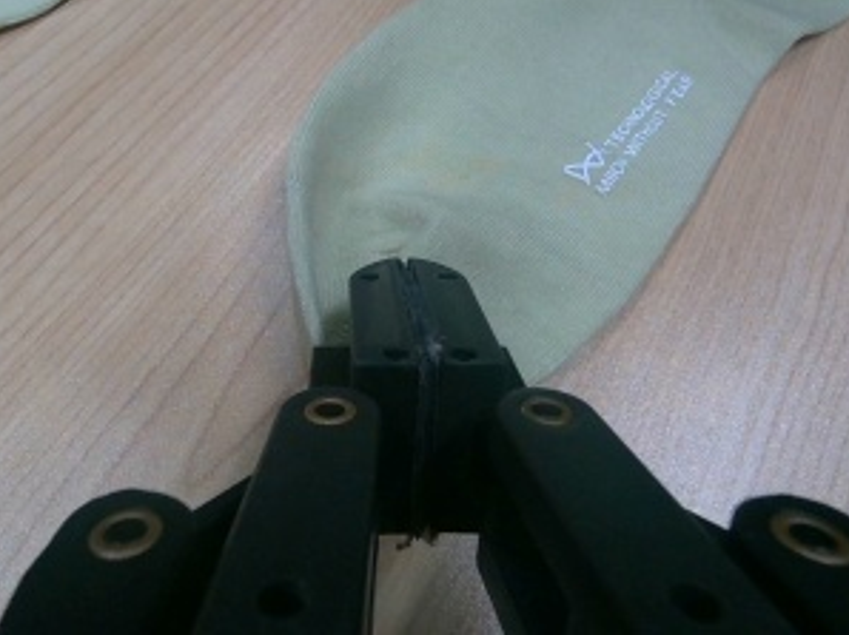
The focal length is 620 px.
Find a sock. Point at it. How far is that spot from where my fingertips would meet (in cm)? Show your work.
Where the fingertips would meet: at (397, 334), depth ≈ 11.4 cm
Sock: at (519, 126), depth ≈ 12.9 cm
Ahead = object depth − fingertip depth = 12.9 − 11.4 = 1.5 cm
Right of the fingertips ≈ 2.7 cm
Down from the fingertips ≈ -4.2 cm
Total distance = √(ahead² + right² + down²) = √(1.5² + 2.7² + (-4.2)²) = 5.2 cm
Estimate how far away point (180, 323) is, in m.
0.118
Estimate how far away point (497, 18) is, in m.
0.151
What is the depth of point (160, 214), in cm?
13.0
